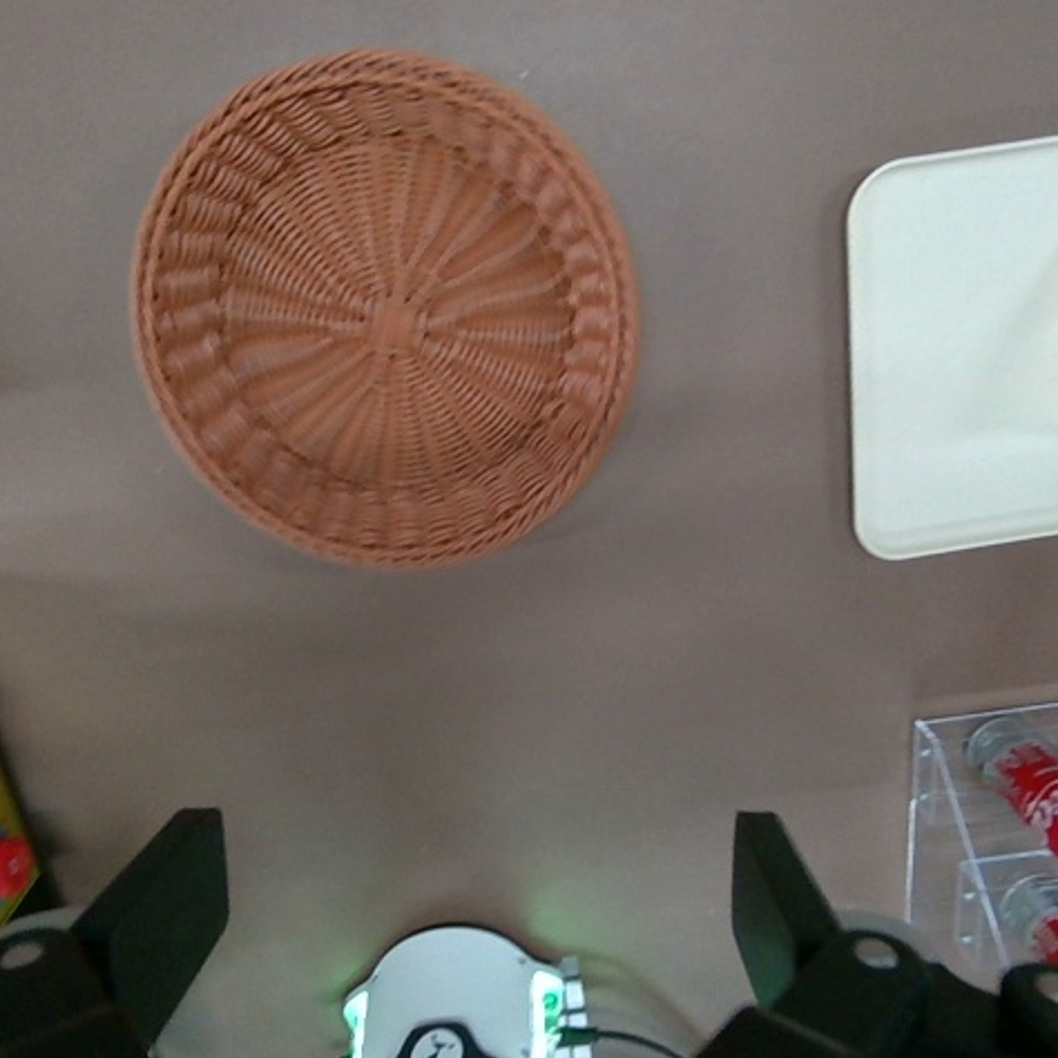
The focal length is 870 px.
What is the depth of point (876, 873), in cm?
73.1
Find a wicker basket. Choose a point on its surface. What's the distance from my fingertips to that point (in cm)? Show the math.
Where the fingertips would meet: at (486, 824), depth ≈ 16.3 cm
Wicker basket: at (389, 302), depth ≈ 53.9 cm
Ahead = object depth - fingertip depth = 53.9 - 16.3 = 37.6 cm
Right of the fingertips ≈ -8.8 cm
Down from the fingertips ≈ -20.5 cm
Straight-line distance = sqrt(ahead^2 + right^2 + down^2) = sqrt(37.6^2 + (-8.8)^2 + (-20.5)^2) = 43.7 cm
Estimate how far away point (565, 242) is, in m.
0.518
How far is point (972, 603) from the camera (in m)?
0.647
